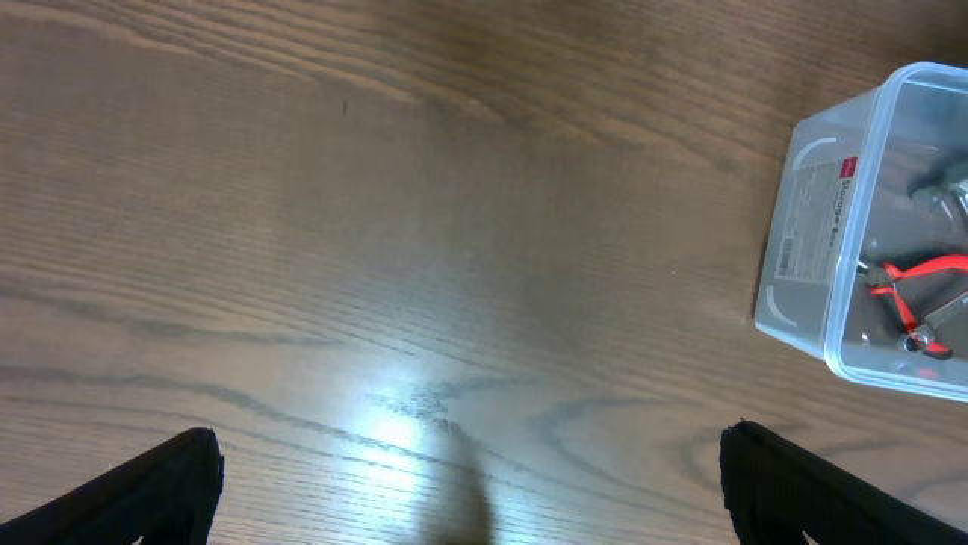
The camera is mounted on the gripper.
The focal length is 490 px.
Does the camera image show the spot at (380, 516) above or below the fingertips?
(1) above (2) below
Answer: 2
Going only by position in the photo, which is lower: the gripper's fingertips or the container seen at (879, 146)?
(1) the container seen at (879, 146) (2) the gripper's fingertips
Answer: 2
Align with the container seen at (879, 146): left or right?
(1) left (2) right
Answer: 2
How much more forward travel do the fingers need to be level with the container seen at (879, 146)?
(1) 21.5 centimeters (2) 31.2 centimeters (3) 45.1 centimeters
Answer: 1
